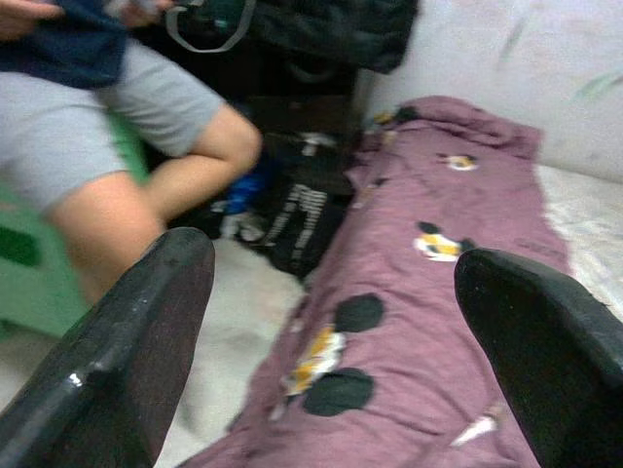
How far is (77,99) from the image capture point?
629mm

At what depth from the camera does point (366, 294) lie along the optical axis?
0.656 meters

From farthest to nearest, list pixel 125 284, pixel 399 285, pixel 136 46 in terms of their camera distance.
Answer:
pixel 136 46 > pixel 399 285 > pixel 125 284

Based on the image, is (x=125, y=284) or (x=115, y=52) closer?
(x=125, y=284)

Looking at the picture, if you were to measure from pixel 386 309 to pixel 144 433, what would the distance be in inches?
22.77

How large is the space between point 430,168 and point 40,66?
898mm

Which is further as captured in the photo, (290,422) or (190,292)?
(290,422)

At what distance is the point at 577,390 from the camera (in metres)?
0.063

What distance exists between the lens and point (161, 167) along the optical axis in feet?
2.837

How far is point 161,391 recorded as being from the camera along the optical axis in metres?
0.070

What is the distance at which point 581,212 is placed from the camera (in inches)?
43.87

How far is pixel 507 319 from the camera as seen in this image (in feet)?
0.269

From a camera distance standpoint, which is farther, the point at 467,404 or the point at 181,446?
the point at 181,446

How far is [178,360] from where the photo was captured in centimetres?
7.8

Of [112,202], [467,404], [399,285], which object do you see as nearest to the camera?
[467,404]

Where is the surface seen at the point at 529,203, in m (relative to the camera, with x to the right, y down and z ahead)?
(0.558, -0.083, 1.025)

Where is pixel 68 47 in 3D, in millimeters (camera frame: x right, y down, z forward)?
(-398, -304, 635)

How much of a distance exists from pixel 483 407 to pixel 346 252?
0.411 m

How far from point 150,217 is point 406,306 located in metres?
0.423

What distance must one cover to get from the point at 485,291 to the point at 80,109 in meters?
0.705

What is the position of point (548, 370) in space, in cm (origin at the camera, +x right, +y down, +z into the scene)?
(4.1, 2.4, 7.0)

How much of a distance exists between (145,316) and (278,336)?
1.031m

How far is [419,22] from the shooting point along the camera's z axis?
4.229 feet
